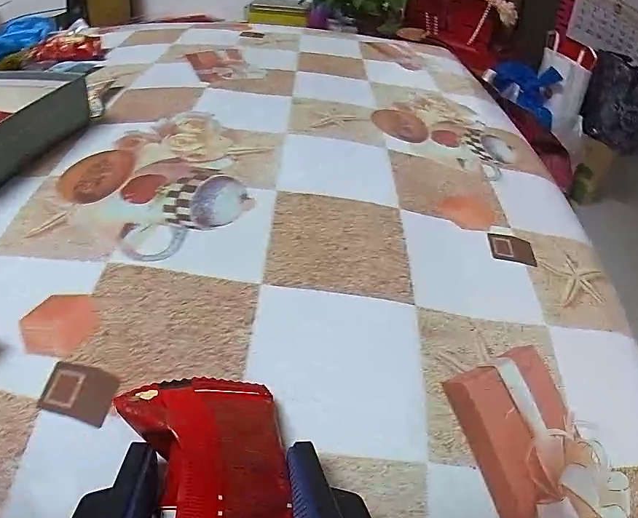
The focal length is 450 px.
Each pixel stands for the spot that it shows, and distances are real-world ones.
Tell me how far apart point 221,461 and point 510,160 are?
10.49 inches

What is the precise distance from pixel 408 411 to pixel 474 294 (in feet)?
0.222

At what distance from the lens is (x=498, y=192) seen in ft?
0.811

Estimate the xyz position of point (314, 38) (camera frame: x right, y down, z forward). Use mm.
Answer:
(7, -241, 449)

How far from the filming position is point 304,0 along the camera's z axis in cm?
120.5

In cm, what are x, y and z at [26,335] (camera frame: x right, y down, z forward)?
(-10.2, 2.4, 13.2)

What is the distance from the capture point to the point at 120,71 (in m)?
0.333

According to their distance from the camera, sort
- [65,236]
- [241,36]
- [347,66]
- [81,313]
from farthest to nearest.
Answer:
[241,36] → [347,66] → [65,236] → [81,313]

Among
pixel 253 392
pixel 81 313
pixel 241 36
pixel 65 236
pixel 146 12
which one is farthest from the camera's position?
pixel 146 12

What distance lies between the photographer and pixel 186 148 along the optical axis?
23.6 centimetres

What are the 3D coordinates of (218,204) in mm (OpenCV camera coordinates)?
(-45, -26, 201)

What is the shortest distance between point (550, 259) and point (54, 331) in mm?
225

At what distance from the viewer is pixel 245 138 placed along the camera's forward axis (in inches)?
9.93

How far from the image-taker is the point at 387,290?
0.574 feet

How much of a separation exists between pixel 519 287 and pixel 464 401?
7.3 centimetres

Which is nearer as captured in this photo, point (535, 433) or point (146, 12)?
point (535, 433)

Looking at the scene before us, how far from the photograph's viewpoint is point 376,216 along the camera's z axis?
211 millimetres

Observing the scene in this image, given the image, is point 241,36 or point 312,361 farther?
point 241,36

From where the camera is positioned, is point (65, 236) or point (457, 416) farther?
point (65, 236)

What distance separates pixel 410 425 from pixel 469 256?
0.094 m

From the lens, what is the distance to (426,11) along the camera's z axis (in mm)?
1234

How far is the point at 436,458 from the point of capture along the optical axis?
125 mm

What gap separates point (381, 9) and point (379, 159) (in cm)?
112.5
